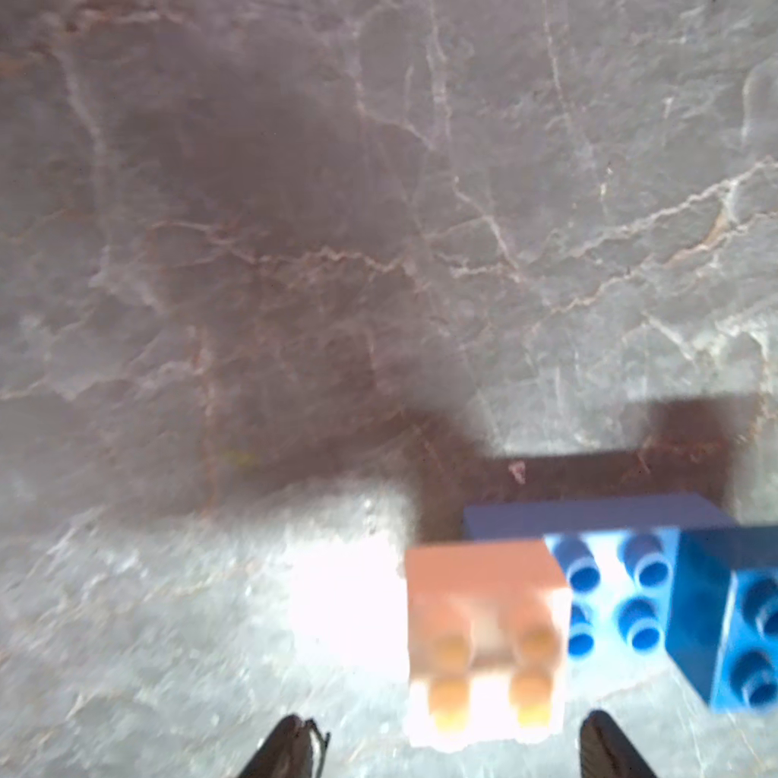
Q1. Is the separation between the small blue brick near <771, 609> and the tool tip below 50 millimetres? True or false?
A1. False

